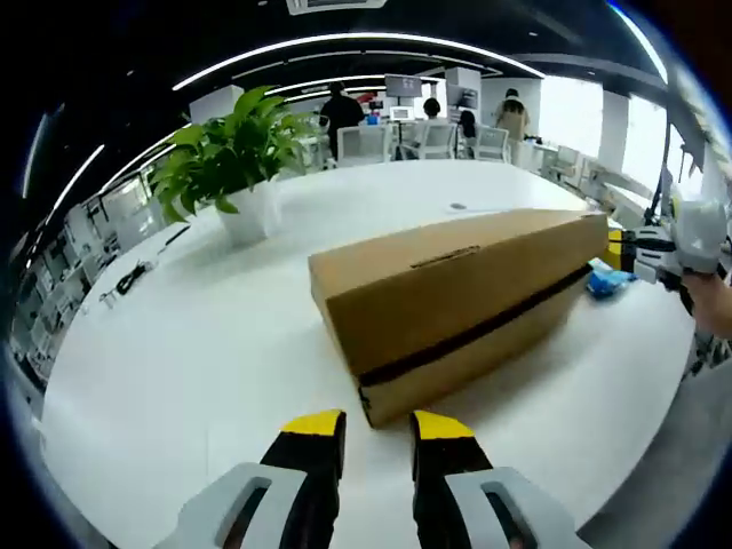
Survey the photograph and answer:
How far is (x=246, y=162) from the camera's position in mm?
349

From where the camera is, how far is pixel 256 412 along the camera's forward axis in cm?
21.0

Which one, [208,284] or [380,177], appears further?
[380,177]

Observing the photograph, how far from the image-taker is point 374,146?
1854 millimetres

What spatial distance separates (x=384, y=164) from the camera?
36.31 inches

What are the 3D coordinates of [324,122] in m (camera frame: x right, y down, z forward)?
(-0.594, -1.974, 2.103)

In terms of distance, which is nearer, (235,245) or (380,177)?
(235,245)

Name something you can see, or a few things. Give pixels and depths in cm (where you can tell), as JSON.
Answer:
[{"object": "shoe box", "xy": [458, 300]}, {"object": "white table", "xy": [172, 355]}, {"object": "potted plant", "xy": [229, 161], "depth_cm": 32.9}]

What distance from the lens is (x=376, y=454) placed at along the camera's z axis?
0.590ft

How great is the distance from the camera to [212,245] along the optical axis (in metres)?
0.509

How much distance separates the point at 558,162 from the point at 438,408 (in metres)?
5.063

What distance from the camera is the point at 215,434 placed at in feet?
0.613

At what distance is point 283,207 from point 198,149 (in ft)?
1.155

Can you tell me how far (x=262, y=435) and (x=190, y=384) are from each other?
0.136 metres

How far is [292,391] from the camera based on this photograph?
0.229m

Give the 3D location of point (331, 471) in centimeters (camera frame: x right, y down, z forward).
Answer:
(-1.5, 5.4, 6.2)

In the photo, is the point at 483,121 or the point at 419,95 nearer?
the point at 419,95

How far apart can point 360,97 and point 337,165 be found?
5.090 m
